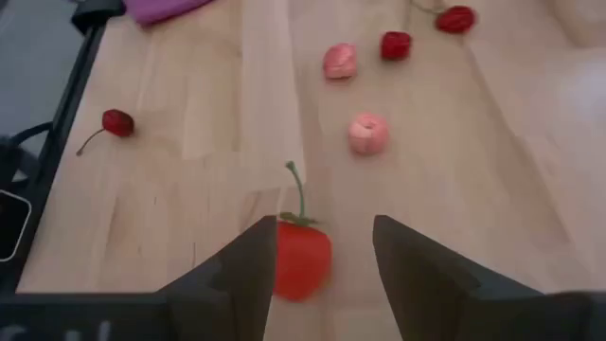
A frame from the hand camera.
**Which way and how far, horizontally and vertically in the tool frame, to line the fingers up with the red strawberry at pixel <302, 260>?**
0.4 in left, 1.5 in down

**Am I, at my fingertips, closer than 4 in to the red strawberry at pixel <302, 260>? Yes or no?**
Yes

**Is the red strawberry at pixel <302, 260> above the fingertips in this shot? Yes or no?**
No

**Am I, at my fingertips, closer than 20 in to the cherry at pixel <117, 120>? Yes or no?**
Yes

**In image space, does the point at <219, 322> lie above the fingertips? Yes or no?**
No

